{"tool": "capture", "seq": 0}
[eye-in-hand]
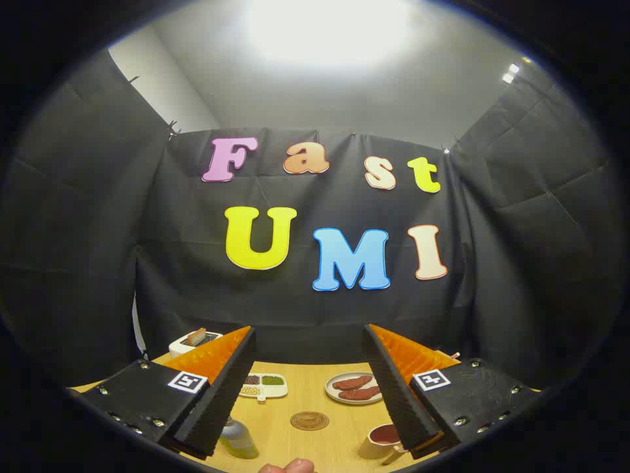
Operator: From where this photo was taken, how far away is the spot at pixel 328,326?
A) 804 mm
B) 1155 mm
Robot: A
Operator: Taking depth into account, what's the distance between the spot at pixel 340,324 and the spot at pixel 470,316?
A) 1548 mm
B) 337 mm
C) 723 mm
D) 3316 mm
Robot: C
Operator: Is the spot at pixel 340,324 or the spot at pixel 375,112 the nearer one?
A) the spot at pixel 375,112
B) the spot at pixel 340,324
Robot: B
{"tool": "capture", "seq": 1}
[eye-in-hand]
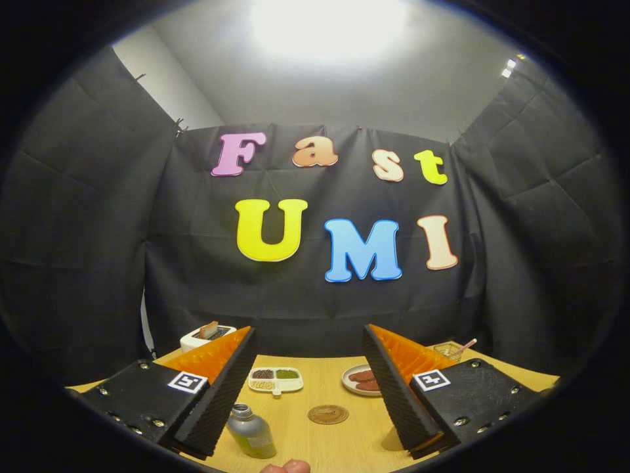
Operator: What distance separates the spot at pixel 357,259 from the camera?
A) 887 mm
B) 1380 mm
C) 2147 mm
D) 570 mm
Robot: A
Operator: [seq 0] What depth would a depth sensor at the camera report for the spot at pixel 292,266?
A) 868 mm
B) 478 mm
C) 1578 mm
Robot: A
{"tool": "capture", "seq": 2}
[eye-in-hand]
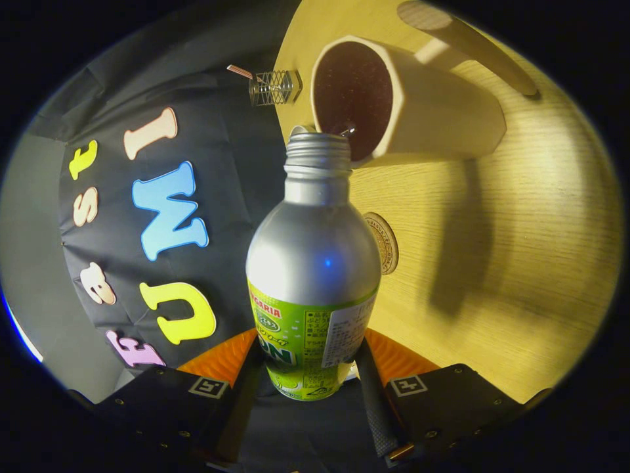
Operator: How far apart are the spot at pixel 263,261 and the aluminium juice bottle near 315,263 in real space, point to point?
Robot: 21 mm.
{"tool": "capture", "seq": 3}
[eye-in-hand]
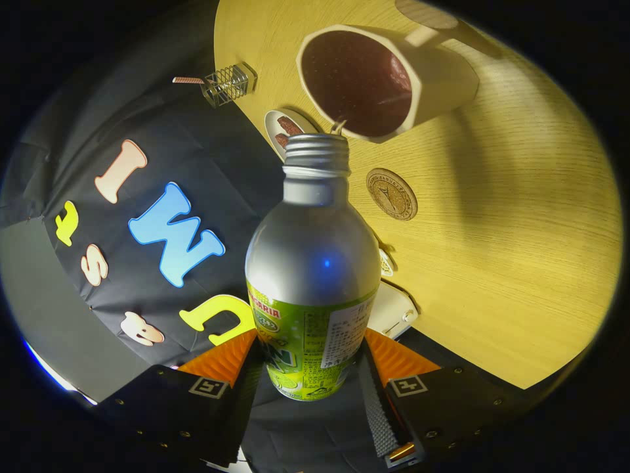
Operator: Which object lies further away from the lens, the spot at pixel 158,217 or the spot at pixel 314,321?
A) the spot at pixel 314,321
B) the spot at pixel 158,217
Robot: B
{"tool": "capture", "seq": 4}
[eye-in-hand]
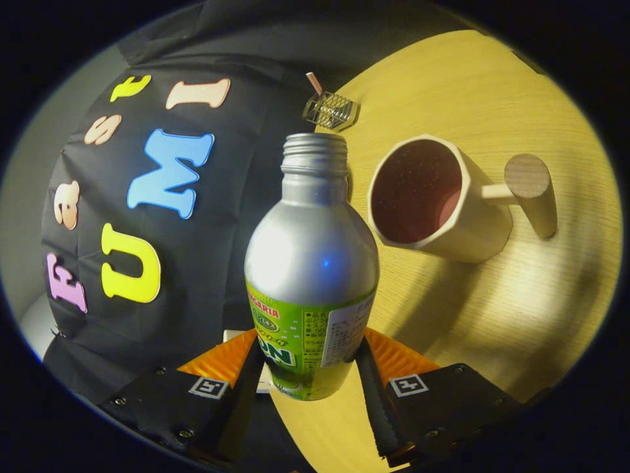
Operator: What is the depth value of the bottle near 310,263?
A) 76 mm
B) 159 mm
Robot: A
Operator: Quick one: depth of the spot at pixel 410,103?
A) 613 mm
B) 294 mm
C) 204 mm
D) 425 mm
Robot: B
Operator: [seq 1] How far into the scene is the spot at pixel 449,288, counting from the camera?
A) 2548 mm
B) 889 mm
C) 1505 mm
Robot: B
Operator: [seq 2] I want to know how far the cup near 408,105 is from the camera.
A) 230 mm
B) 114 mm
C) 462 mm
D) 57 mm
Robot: D
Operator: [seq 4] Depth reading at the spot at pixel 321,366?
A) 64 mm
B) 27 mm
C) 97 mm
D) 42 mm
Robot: C
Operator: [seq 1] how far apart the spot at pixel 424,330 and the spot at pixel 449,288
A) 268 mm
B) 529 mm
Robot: A
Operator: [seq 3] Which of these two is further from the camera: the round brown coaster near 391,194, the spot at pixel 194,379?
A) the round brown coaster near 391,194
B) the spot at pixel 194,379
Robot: A
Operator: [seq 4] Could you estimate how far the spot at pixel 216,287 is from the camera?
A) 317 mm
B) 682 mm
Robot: B
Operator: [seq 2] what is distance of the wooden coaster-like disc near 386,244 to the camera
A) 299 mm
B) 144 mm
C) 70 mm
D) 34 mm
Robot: A
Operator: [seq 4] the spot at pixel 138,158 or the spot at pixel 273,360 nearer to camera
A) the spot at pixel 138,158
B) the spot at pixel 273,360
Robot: B
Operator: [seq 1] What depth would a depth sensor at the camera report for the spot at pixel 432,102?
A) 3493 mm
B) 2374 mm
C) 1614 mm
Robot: C
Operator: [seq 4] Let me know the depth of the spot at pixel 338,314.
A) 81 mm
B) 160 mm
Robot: A
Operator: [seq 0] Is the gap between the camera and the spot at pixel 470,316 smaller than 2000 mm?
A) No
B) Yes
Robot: B
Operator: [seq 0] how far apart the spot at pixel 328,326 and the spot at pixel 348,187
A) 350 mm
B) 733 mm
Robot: B
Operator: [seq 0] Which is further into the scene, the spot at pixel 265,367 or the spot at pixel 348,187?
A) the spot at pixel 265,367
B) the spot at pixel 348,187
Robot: B
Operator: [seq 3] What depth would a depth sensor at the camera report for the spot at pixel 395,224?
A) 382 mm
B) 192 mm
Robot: A
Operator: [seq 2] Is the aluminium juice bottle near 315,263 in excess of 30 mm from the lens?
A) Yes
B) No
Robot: A
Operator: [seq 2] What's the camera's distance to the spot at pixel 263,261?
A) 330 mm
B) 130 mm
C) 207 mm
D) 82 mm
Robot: D
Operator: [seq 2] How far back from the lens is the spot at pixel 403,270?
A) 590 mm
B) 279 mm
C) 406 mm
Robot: B
